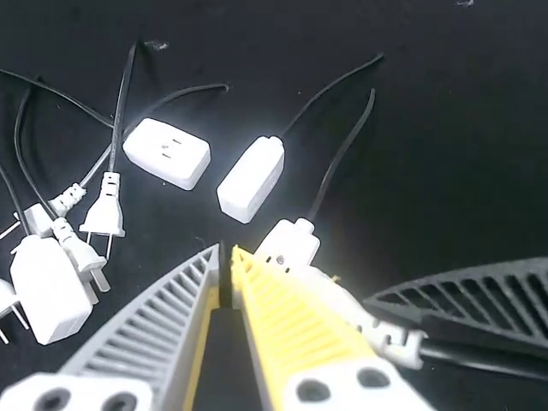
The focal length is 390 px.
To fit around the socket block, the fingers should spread 1.3 in.
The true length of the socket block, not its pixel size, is 2.1 in.
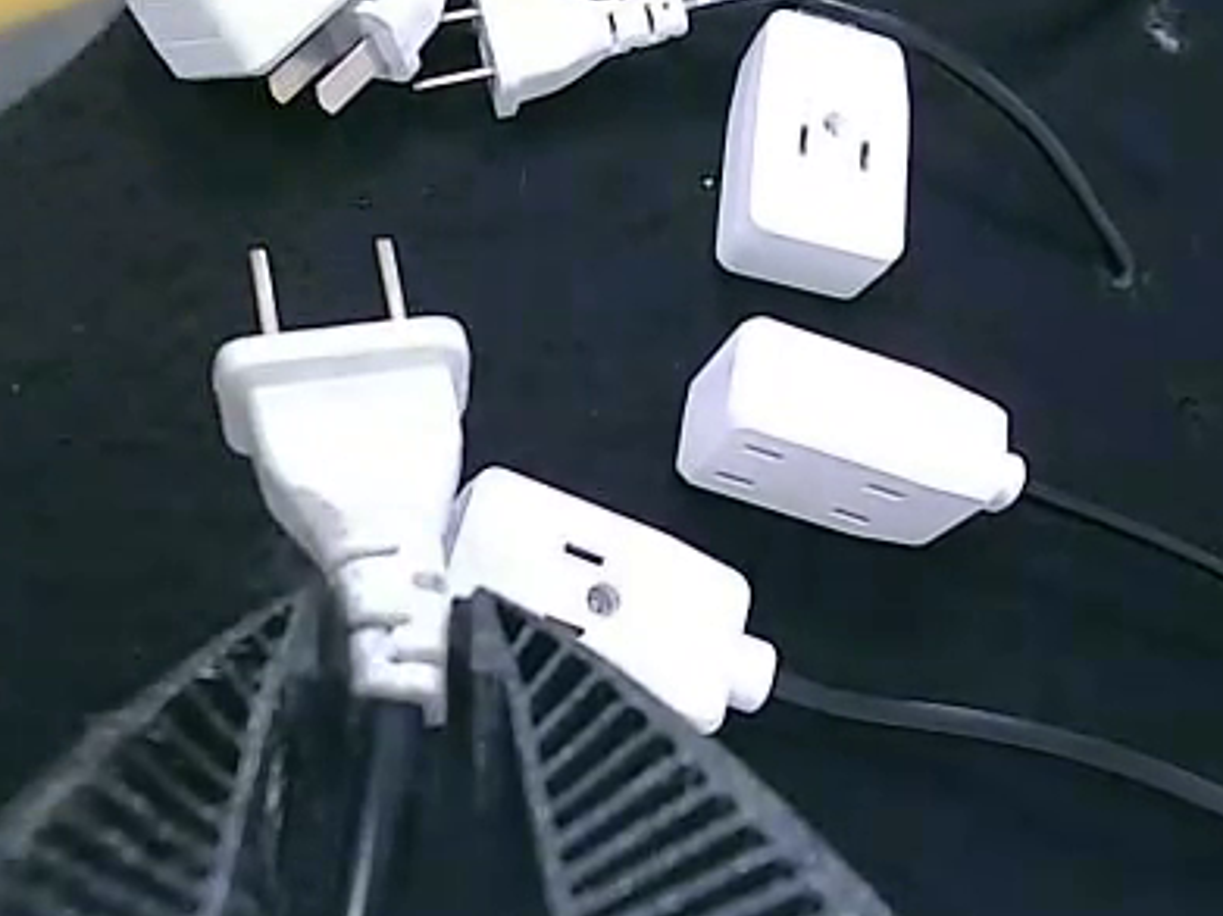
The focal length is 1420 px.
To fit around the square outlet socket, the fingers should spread 1.3 in.
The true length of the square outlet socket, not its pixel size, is 2.0 in.
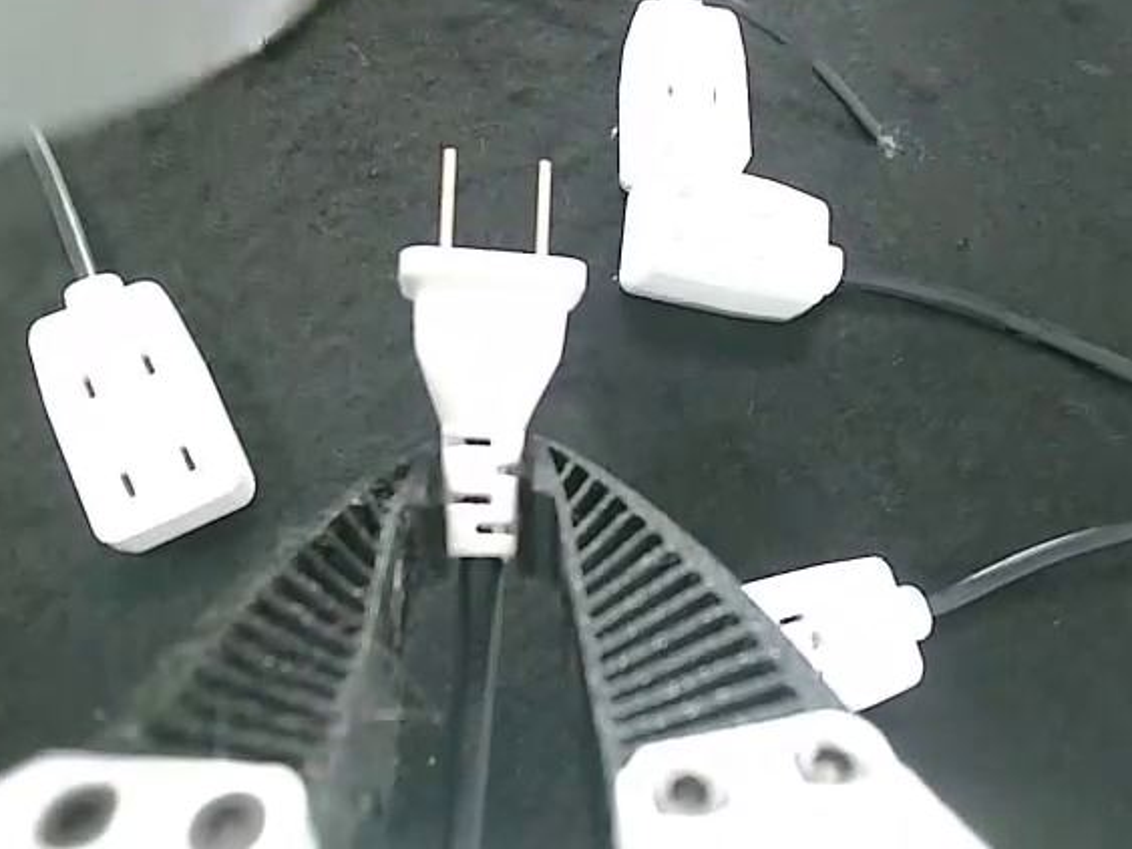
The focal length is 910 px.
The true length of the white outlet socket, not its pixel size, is 2.3 in.
